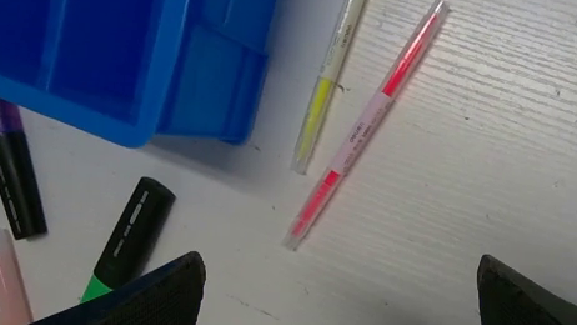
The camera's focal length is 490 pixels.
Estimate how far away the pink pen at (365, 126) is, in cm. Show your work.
Real size ≈ 15.4 cm
Edges: (289, 246), (445, 2)
Apparent size = √((445 - 289)² + (246 - 2)²) = 290 px
Distance from the camera = focal length × real size / apparent size = 490 × 15.4 / 290 = 26.0 cm
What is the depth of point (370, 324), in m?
0.270
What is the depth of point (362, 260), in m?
0.268
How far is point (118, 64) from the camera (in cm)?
28.4
